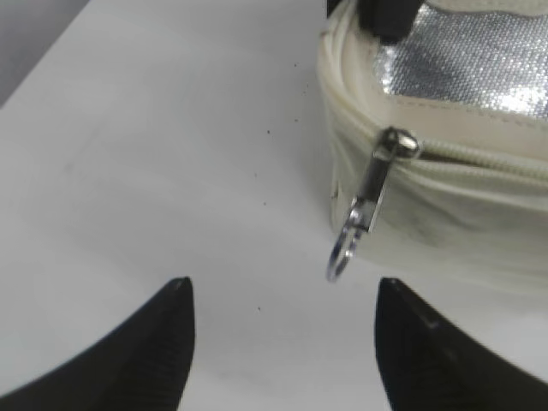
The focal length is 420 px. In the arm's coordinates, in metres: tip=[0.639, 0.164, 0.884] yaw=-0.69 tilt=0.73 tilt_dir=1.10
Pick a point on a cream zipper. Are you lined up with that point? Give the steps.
Cream zipper: at (479, 158)
Spot straight below the gripper: (321, 329)
Offset right in the picture ≈ 0.056 m
Offset up in the picture ≈ 0.041 m
Picture right, in the arm's axes = (cos(yaw), sin(yaw)) = (cos(-0.69), sin(-0.69)) = (0.771, -0.637)
Picture up, in the arm's axes = (-sin(yaw), cos(yaw)) = (0.637, 0.771)
Move = offset right × picture right + offset up × picture up = 0.056 × (0.771, -0.637) + 0.041 × (0.637, 0.771) = (0.069, -0.004) m
Target = tip + move = (0.639, 0.164) + (0.069, -0.004) = (0.708, 0.160) m
Length of the move = √(0.069² + (-0.004)²) = 0.069 m
Lined up (within 0.02 m)? 0.069 ≥ 0.02, so no
